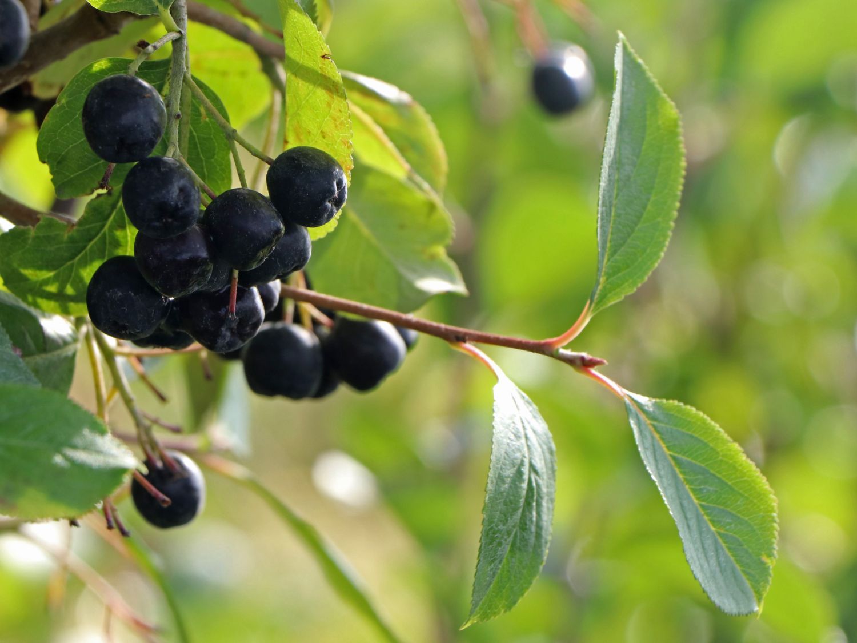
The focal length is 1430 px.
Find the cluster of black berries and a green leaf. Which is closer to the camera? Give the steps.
Cluster of black berries: at (193, 236), depth ~ 16.6 cm
Green leaf: at (636, 181), depth ~ 20.2 cm
Comparison: 16.6 < 20.2
Closer to the camera: cluster of black berries
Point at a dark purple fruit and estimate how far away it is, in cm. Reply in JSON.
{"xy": [123, 118], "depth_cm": 16.0}
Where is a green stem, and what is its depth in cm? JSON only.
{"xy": [224, 123], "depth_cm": 17.5}
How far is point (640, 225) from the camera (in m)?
0.204
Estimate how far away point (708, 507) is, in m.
0.194
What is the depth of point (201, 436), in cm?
28.3
